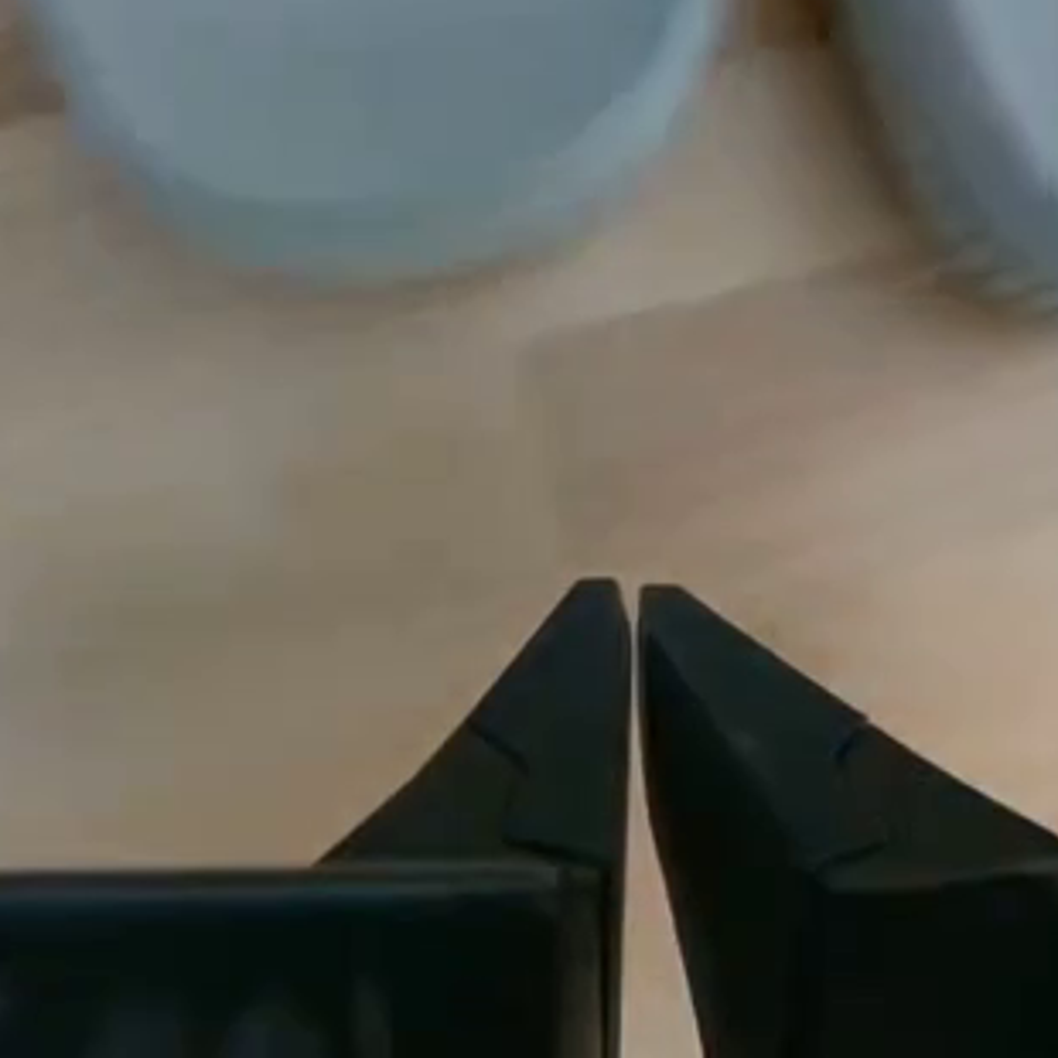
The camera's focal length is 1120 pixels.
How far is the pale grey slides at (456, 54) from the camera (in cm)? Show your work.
Actual size ~ 7.4 cm
Edge pixels: (56, 54), (708, 54)
Apparent size = 708 - 56 = 652 px
Depth = focal length * actual size / apparent size = 1120 * 7.4 / 652 = 12.7 cm
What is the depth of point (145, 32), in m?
0.12
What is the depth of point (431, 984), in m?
0.04
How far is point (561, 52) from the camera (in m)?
0.12
